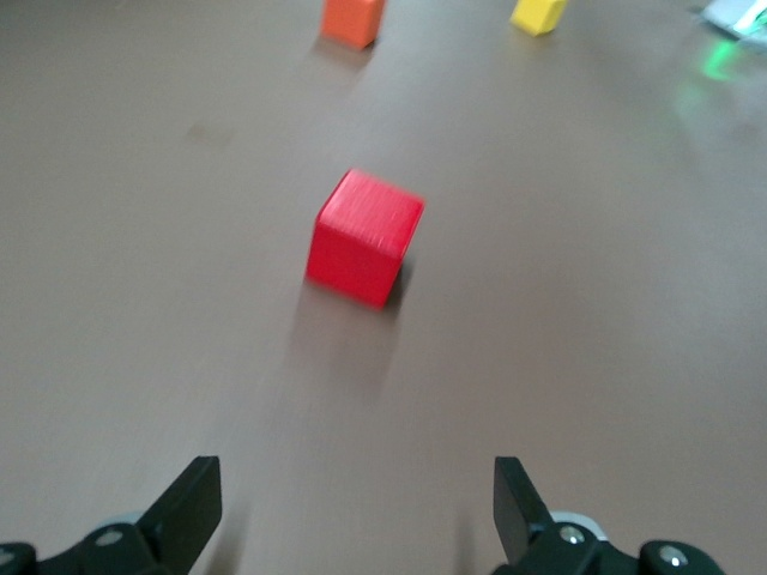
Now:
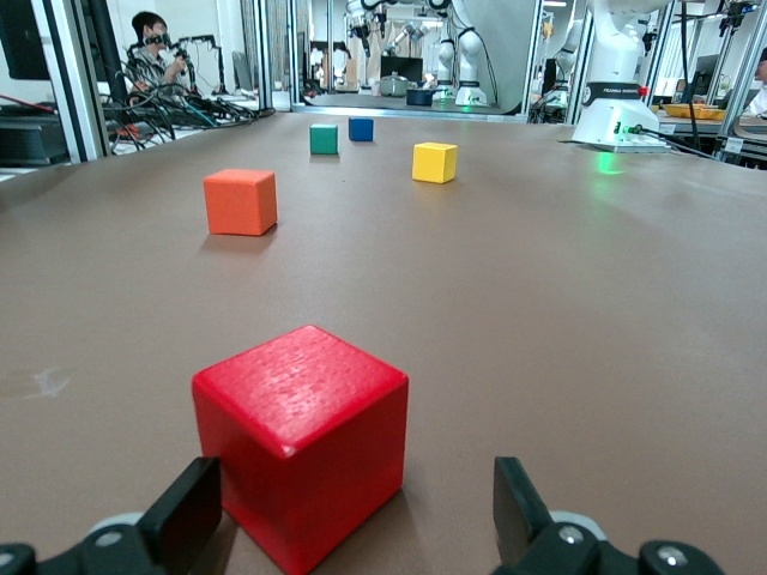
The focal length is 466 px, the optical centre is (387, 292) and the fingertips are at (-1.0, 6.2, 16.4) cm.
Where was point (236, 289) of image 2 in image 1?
[339, 99]
